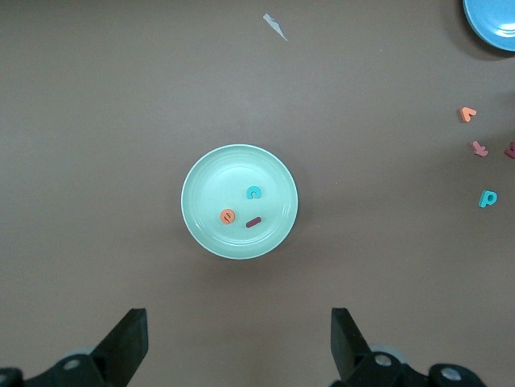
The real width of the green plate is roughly 19.6 centimeters.
